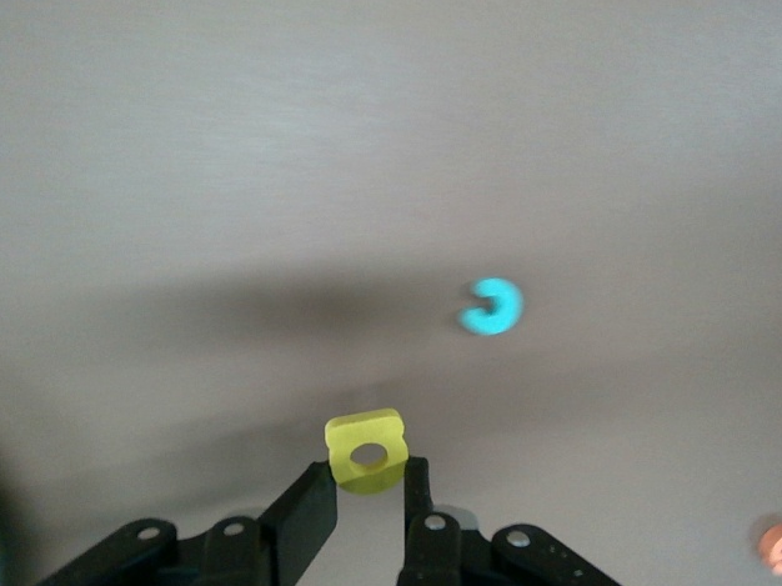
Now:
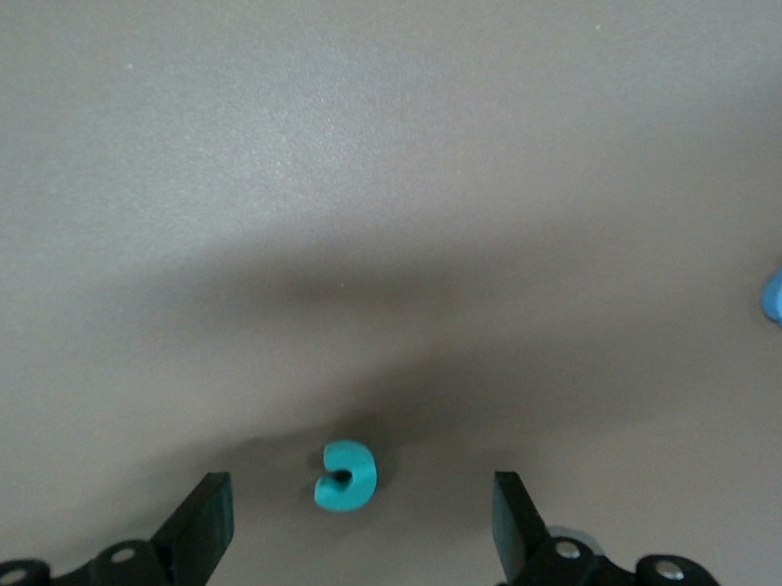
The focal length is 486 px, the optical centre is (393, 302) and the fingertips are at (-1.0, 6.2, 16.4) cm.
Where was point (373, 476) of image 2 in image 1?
[519, 306]
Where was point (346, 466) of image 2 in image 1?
[500, 294]
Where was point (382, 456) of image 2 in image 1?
[529, 291]
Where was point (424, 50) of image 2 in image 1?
out of view
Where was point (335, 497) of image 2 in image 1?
[483, 320]
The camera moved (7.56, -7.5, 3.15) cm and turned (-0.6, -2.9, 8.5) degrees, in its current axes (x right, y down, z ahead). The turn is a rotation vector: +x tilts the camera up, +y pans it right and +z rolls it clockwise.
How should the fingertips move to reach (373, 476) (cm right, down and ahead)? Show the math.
In image 1: (519, 306)
Lens distortion: small
Without the rotation = (519, 306) rotated by (0.6, 2.9, -8.5) degrees = (544, 280)
Parallax in y = 280 − 476 = -196 px
Pixels from centre = 280 − 302 = -22 px
Depth = (focal length × move down − pixels from centre × move ahead) ÷ parallax = (486 × (-7.5) − (-22) × 3.15) ÷ (-196) = (-3645 − (-69.3)) ÷ (-196) = -3575.7 ÷ (-196) = 18.2 cm
Right of the camera = (x − centre x) × depth ÷ focal length = (373 − 393) × 18.2 ÷ 486 = -0.7 cm
Down from the camera = (y − centre y) × depth ÷ focal length = (476 − 302) × 18.2 ÷ 486 = 6.5 cm
Offset = (right, down, depth) − fingertips = (-0.7, 6.5, 18.2) − (-1.0, 6.2, 16.4) = (0.3, 0.3, 1.8) cm
Between the fingers? no
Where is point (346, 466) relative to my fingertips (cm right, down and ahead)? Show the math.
In image 1: (500, 294)
Lens distortion: small
Without the rotation = (500, 294) rotated by (0.6, 2.9, -8.5) degrees = (523, 271)
Parallax in y = 271 − 466 = -195 px
Pixels from centre = 271 − 302 = -31 px
Depth = (focal length × move down − pixels from centre × move ahead) ÷ parallax = (486 × (-7.5) − (-31) × 3.15) ÷ (-195) = (-3645 − (-97.65)) ÷ (-195) = -3547.35 ÷ (-195) = 18.2 cm
Right of the camera = (x − centre x) × depth ÷ focal length = (346 − 393) × 18.2 ÷ 486 = -1.8 cm
Down from the camera = (y − centre y) × depth ÷ focal length = (466 − 302) × 18.2 ÷ 486 = 6.1 cm
Offset = (right, down, depth) − fingertips = (-1.8, 6.1, 18.2) − (-1.0, 6.2, 16.4) = (-0.8, -0.1, 1.8) cm
Between the fingers? no
